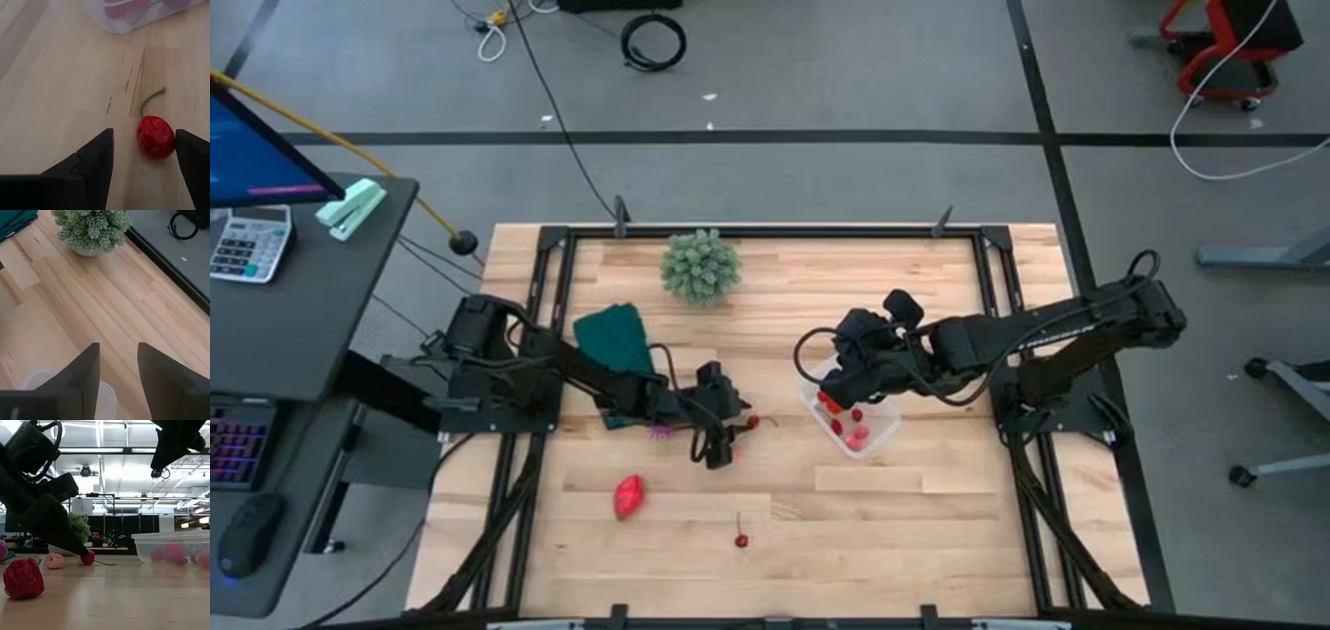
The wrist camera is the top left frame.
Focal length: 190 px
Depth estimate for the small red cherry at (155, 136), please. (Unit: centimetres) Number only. 10.3
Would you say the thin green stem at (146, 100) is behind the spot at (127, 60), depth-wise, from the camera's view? no
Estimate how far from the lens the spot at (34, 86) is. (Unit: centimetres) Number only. 15.9
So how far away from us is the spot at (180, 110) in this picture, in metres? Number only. 0.134
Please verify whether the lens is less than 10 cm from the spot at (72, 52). no
